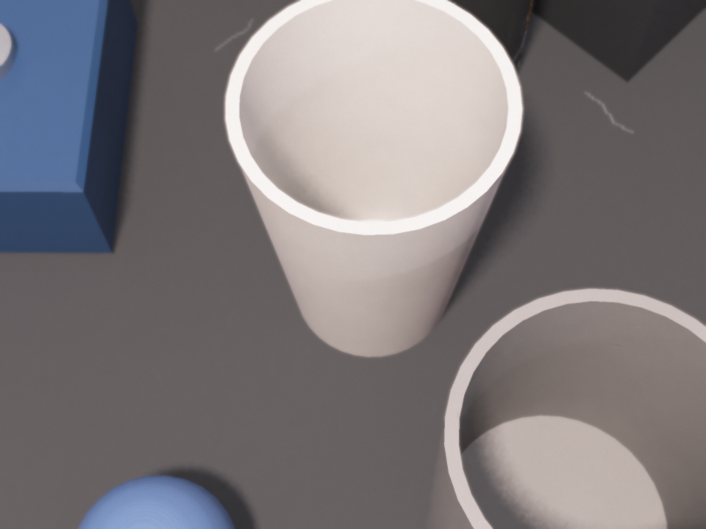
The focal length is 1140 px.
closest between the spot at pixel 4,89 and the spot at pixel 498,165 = spot at pixel 498,165
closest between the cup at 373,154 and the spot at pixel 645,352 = spot at pixel 645,352
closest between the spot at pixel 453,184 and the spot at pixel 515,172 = spot at pixel 453,184
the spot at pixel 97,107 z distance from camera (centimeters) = 33
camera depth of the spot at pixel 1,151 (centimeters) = 32
